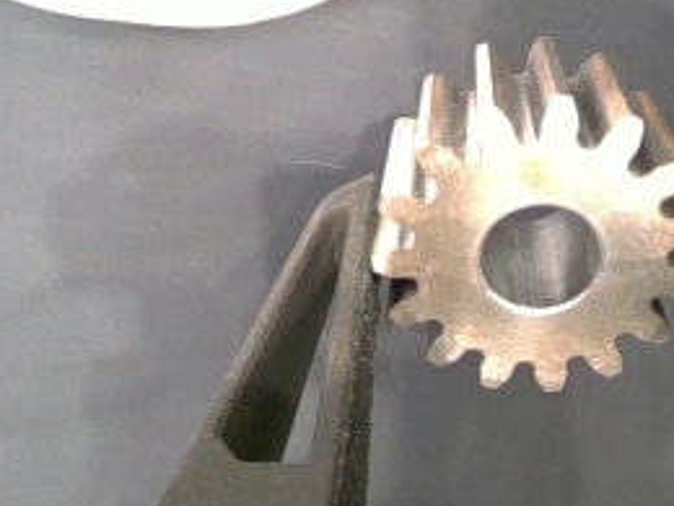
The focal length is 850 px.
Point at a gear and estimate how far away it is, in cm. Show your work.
Pixel: (530, 237)
Opposite edges: (527, 361), (562, 70)
Size in the image = √((562 - 527)² + (361 - 70)²) = 293 px
Real size ≈ 3.6 cm
Depth = focal length · real size / size in the image = 850 · 3.6 / 293 = 10.4 cm
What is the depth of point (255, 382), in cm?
8.4
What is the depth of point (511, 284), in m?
0.106
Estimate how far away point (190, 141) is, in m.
0.175
